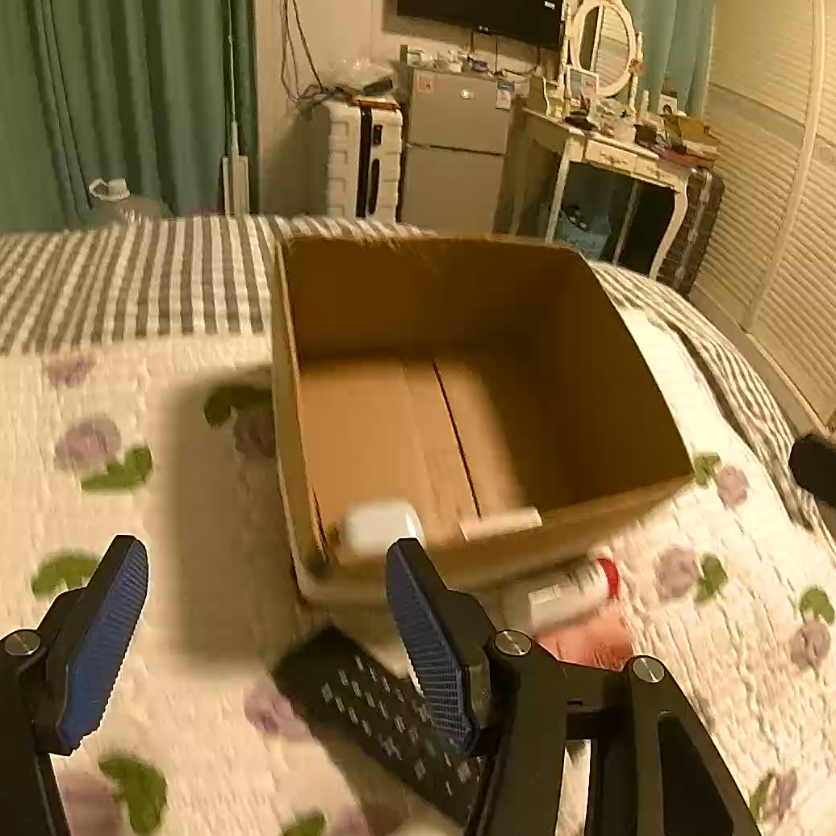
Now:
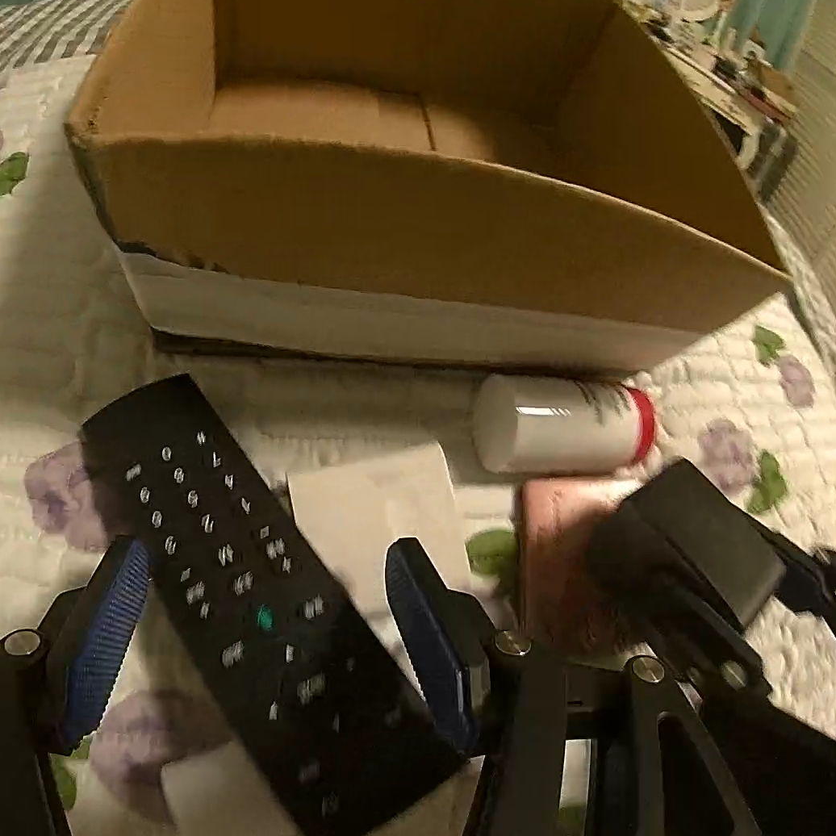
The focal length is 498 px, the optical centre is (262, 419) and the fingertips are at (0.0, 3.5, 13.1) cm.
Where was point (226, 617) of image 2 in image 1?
[410, 755]
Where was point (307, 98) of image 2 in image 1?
[355, 379]
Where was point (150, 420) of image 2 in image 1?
[322, 658]
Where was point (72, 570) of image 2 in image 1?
[292, 755]
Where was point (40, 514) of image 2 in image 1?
[259, 727]
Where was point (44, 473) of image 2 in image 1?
[255, 701]
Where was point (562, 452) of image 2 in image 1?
[560, 618]
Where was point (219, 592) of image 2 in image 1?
[403, 744]
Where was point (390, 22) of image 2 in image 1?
[410, 310]
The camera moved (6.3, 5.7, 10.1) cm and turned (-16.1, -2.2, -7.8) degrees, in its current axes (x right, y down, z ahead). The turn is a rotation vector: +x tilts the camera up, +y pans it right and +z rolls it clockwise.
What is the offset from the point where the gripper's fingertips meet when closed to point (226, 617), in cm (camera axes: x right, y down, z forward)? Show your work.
Match in image 1: (410, 755)
Lens distortion: too large to triangulate
Depth by eye ~ 11.5 cm
Right of the camera ~ -0.9 cm
Down from the camera ~ 4.9 cm
Offset = (right, down, depth) - fingertips = (-0.9, 4.9, 11.5) - (0.0, 3.5, 13.1) = (-0.9, 1.4, -1.6) cm
If I closed now, would that point be between the fingertips? yes
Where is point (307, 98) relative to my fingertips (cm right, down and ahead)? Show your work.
Match in image 1: (355, 379)
Lens distortion: too large to triangulate
Depth by eye ~ 22.5 cm
Right of the camera ~ 2.4 cm
Down from the camera ~ -17.1 cm
Offset = (right, down, depth) - fingertips = (2.4, -17.1, 22.5) - (0.0, 3.5, 13.1) = (2.4, -20.6, 9.4) cm
If I closed now, would that point be between the fingertips? no
